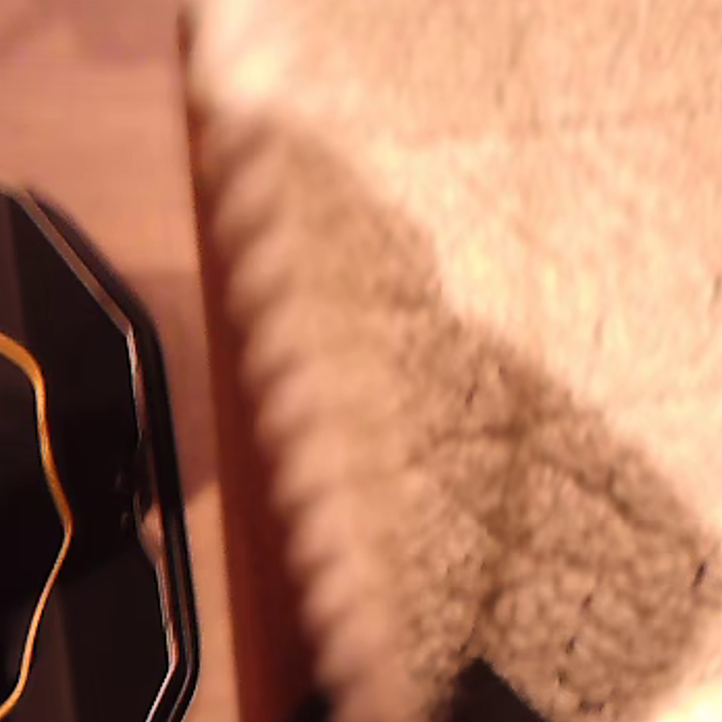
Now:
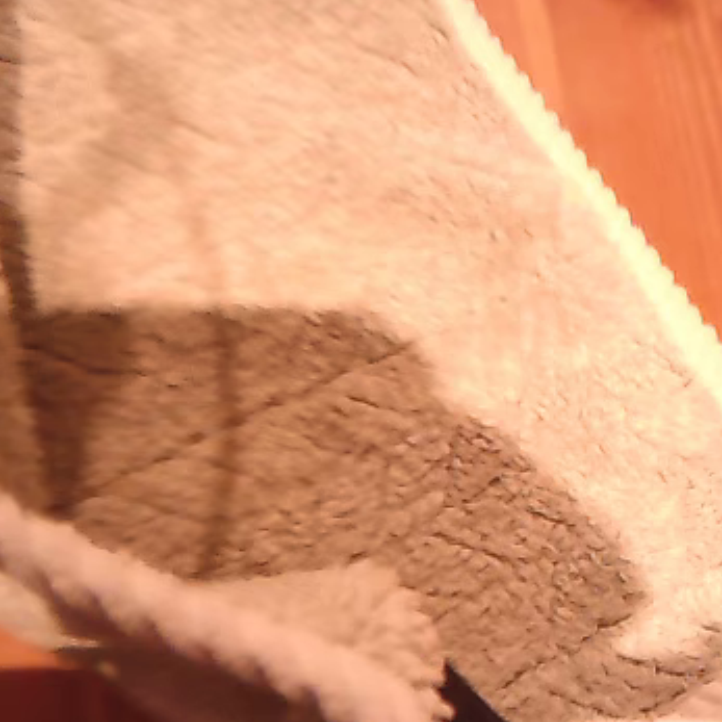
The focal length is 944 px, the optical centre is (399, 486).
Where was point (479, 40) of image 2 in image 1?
out of view
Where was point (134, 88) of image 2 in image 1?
out of view
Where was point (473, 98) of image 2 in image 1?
out of view
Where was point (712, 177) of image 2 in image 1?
out of view
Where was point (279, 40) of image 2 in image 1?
out of view
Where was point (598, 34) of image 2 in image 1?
out of view
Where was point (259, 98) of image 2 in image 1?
out of view
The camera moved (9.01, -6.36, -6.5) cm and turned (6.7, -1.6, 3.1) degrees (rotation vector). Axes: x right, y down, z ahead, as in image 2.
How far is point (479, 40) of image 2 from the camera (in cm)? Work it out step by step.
In image 1: out of view, so can't triangulate
Depth by eye ≈ 23.9 cm
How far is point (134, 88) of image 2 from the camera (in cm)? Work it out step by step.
In image 1: out of view, so can't triangulate
Depth by eye ≈ 22.8 cm
